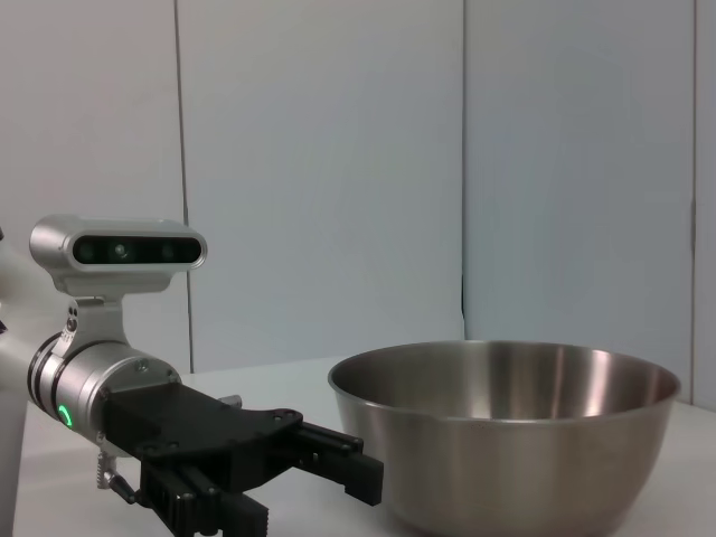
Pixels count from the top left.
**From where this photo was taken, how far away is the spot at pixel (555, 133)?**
Roughly 83.0 centimeters.

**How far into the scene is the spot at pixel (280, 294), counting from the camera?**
The spot at pixel (280, 294) sits about 90.4 centimeters away.

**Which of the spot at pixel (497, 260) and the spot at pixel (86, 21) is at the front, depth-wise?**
That's the spot at pixel (86, 21).

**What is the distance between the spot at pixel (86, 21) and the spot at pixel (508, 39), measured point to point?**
~51.7 centimeters

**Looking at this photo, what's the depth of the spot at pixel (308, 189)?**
Around 90.6 centimeters.

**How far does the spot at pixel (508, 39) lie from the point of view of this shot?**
The camera is 89.1 centimeters from the spot at pixel (508, 39).

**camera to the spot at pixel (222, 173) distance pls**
I'd estimate 85.8 centimeters.

